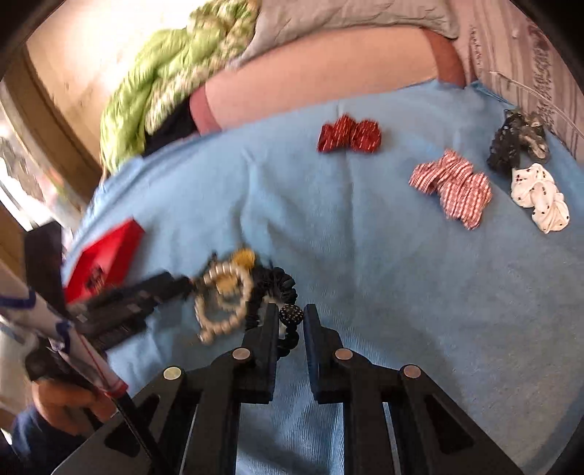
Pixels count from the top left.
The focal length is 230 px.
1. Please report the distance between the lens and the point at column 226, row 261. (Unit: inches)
~9.2in
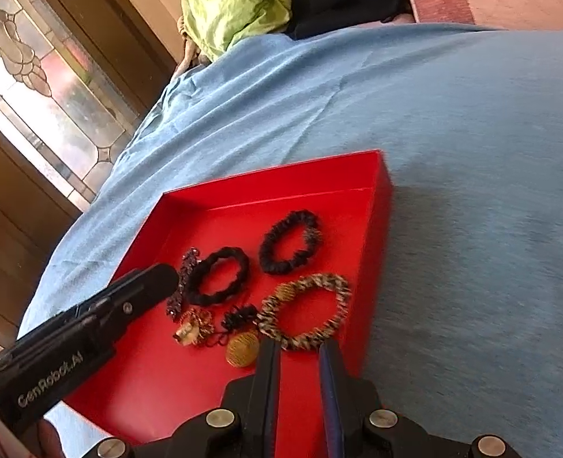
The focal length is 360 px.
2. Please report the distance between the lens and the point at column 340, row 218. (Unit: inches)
~10.5in
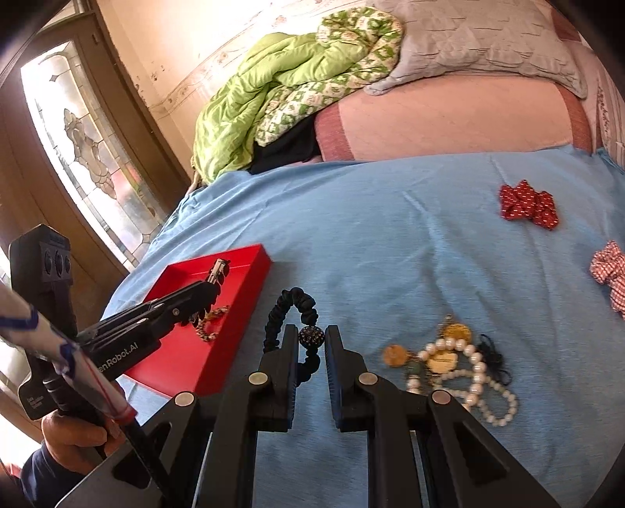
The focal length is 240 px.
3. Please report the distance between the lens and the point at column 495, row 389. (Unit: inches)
~4.9in
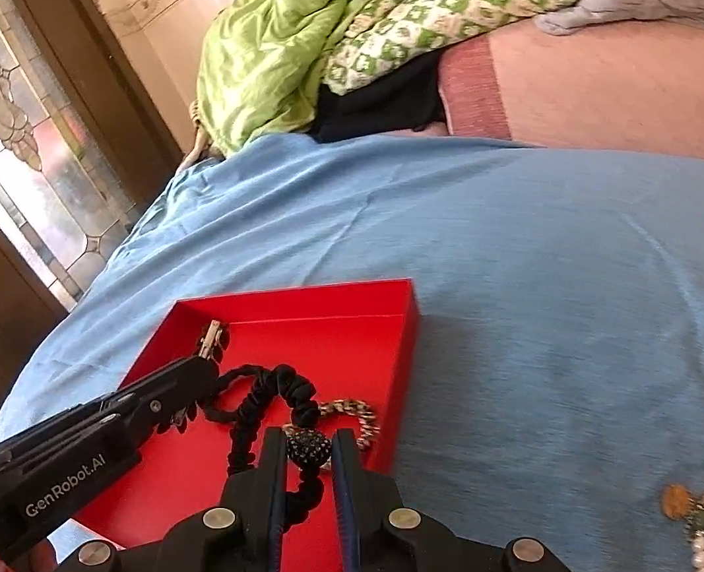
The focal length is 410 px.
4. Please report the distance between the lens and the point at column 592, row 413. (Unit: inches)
~8.2in
